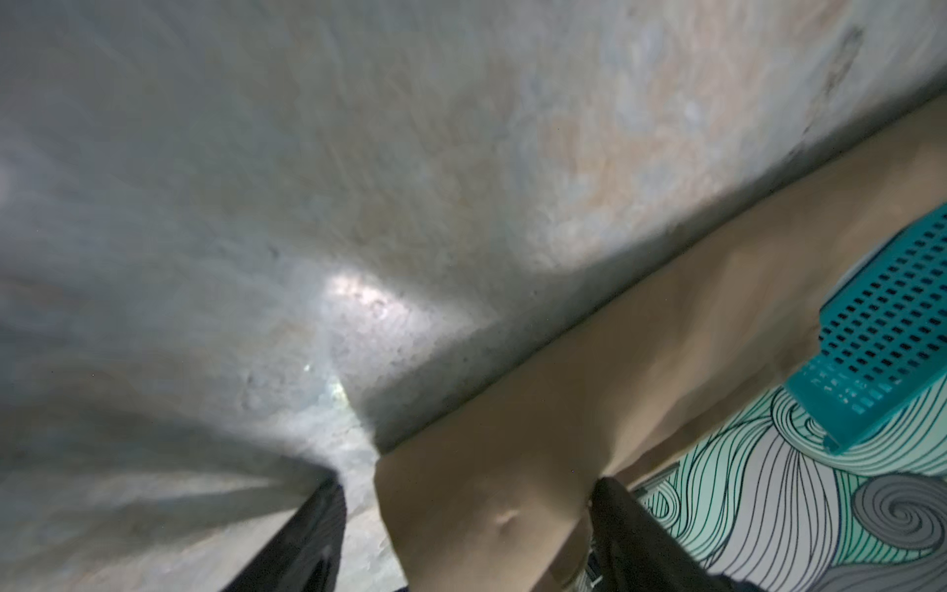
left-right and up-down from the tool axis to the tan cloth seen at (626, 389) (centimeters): 4.5 right; 2.3 up
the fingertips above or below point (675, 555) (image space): above
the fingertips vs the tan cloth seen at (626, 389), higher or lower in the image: lower
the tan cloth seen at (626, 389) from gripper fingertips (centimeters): 5.2
